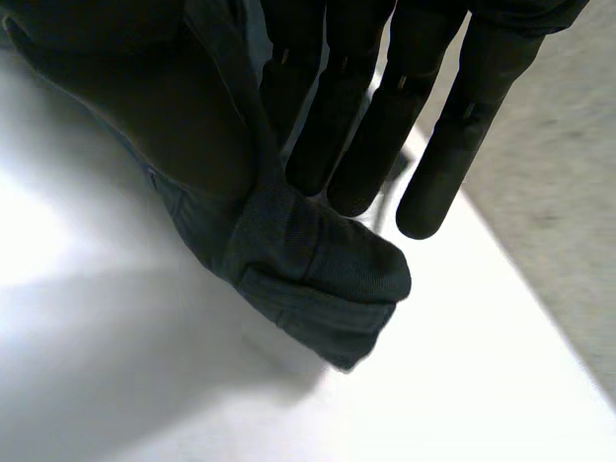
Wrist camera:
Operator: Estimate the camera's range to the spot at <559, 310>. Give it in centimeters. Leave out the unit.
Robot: 56
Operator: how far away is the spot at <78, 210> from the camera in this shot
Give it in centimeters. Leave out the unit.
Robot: 19
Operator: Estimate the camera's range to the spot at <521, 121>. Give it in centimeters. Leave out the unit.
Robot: 57
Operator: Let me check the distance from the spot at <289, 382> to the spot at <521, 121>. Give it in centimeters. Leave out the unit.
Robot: 55
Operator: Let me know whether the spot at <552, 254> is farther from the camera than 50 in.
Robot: No
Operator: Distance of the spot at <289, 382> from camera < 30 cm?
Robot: Yes
